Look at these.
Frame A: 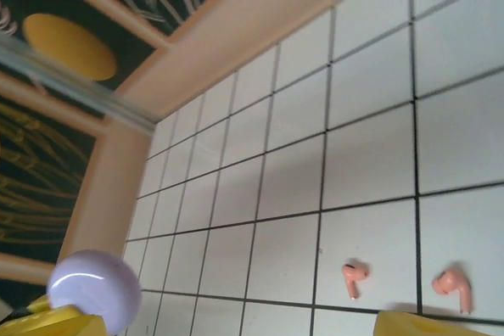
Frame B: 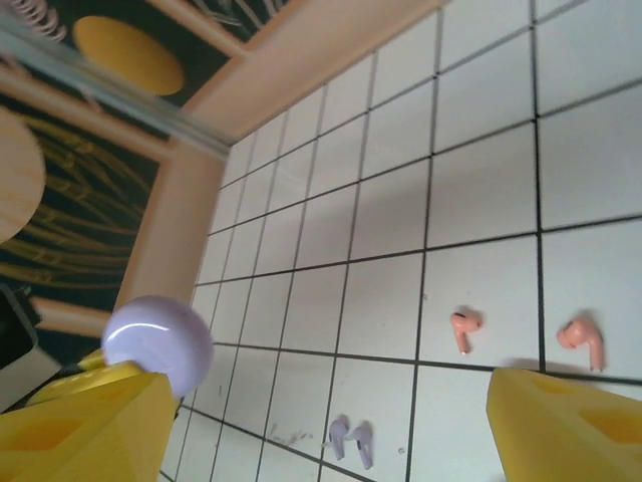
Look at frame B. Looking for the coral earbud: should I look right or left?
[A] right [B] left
[A] right
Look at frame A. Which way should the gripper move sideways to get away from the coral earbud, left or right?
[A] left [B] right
[A] left
